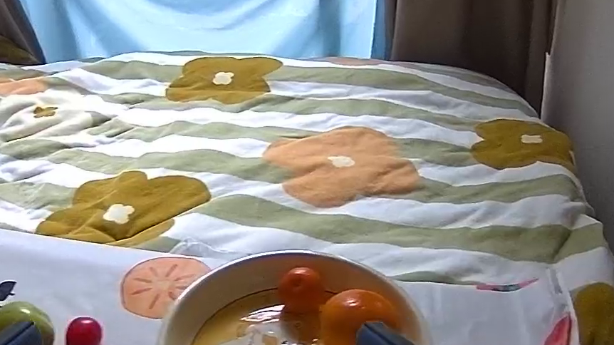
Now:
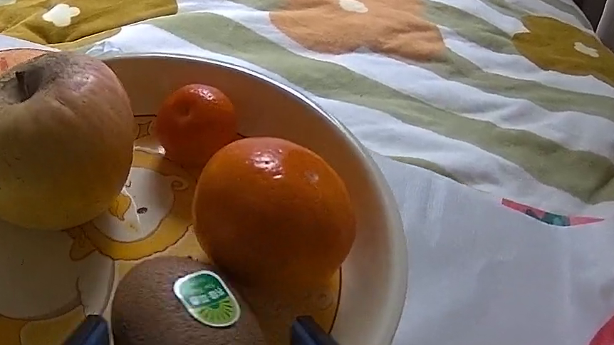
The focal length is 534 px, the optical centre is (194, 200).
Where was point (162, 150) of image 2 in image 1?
[280, 307]
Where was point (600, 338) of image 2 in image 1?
[548, 343]
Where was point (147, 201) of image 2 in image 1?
[285, 337]
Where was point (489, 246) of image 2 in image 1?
[473, 315]
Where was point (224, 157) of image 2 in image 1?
[331, 305]
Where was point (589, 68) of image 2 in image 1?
[536, 155]
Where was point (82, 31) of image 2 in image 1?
[139, 225]
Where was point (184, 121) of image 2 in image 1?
[297, 290]
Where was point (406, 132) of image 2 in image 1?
[405, 254]
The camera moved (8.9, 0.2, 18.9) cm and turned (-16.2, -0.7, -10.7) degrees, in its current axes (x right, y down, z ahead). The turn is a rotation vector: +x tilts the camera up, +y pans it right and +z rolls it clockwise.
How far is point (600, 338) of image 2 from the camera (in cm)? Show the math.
Match in image 1: (548, 343)
Lens distortion: too large to triangulate
Depth ≈ 18.5 cm
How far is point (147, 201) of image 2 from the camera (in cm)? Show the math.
Match in image 1: (285, 337)
Lens distortion: small
Corrected for the turn = (285, 337) rotated by (16.2, 0.7, 10.7) degrees = (276, 199)
Parallax in x = 276 − 147 = 129 px
Pixels from centre = 276 − 194 = 82 px
Depth = (focal length × move right − pixels from centre × move ahead) ÷ parallax = (534 × 8.9 − 82 × 18.9) ÷ 129 = (4752.6 − 1549.8) ÷ 129 = 3202.8 ÷ 129 = 24.8 cm
